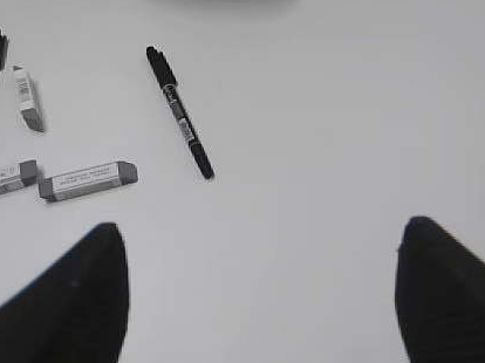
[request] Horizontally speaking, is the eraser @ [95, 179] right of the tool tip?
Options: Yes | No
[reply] No
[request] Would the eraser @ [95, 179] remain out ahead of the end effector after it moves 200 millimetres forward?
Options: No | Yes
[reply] Yes
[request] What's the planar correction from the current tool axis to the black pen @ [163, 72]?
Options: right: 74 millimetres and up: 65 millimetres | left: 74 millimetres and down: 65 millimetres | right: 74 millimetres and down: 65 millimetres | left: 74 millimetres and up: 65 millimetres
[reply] left: 74 millimetres and down: 65 millimetres
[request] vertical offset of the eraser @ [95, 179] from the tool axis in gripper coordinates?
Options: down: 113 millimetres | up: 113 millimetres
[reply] down: 113 millimetres
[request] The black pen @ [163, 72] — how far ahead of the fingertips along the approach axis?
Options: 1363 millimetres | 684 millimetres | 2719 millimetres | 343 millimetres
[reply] 343 millimetres
